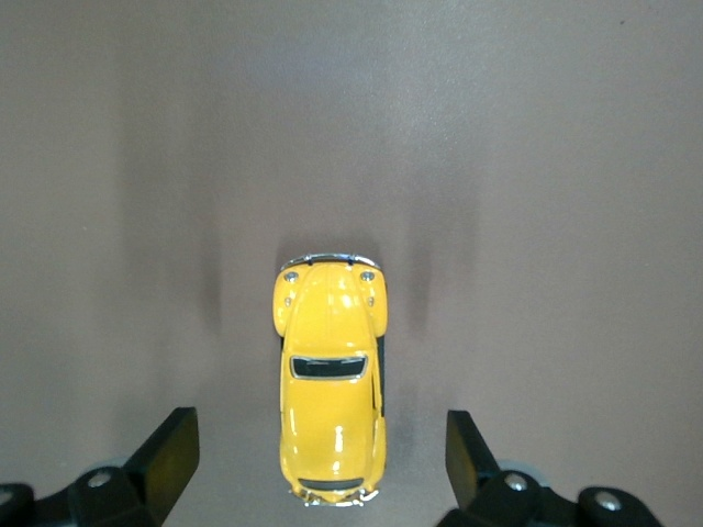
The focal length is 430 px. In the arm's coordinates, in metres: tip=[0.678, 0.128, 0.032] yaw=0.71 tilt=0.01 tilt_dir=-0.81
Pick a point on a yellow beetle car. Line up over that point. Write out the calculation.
Yellow beetle car: at (330, 379)
Where the gripper would land: (326, 419)
Gap right in the image: about 0.002 m
Gap up in the image: about 0.016 m
Image right, in the arm's axes = (cos(yaw), sin(yaw)) = (cos(0.71), sin(0.71)) = (0.758, 0.652)
Image up, in the arm's axes = (-sin(yaw), cos(yaw)) = (-0.652, 0.758)
Move = gap right * image right + gap up * image up = 0.002 * (0.758, 0.652) + 0.016 * (-0.652, 0.758) = (-0.009, 0.013) m
New position = tip + move = (0.678, 0.128) + (-0.009, 0.013) = (0.669, 0.141) m
Length of the move = sqrt((-0.009)^2 + 0.013^2) = 0.016 m
Lined up before moving (within 0.02 m)? 0.016 < 0.02, so yes
